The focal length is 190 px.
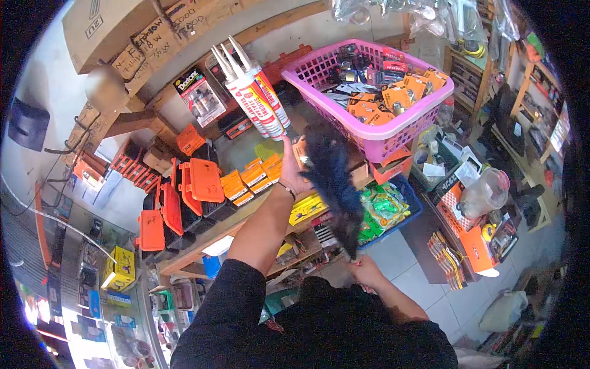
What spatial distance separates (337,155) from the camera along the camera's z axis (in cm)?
40.3

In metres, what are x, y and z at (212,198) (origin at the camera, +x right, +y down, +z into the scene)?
(-0.172, 0.023, 0.411)

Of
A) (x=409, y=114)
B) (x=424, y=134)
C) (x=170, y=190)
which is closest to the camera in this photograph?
(x=409, y=114)

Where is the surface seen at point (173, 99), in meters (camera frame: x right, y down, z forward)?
(-0.420, -0.325, 0.549)

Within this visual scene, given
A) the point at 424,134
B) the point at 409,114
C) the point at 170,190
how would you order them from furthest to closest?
the point at 424,134 → the point at 170,190 → the point at 409,114

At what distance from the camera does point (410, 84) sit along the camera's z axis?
31.0 cm

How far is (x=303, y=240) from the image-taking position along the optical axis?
90.7cm

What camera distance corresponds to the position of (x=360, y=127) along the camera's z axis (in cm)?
29.7

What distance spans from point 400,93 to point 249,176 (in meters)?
0.397

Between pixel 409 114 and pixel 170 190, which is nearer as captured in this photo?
pixel 409 114

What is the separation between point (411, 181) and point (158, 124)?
3.543ft

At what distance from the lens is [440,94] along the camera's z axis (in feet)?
0.833

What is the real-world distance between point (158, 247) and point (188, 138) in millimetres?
385

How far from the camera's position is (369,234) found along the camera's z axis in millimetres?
700

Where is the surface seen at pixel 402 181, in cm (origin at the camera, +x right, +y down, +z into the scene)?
(53.5, -2.8, 76.7)

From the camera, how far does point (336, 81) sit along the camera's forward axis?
551mm

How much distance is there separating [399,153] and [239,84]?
52.5 centimetres

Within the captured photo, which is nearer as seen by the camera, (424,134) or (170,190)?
(170,190)

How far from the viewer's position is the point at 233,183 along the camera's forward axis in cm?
44.9

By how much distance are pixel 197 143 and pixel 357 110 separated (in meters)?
0.527

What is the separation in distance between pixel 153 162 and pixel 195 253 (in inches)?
14.49

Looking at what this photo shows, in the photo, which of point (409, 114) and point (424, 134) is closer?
point (409, 114)

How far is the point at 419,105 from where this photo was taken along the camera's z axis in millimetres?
257
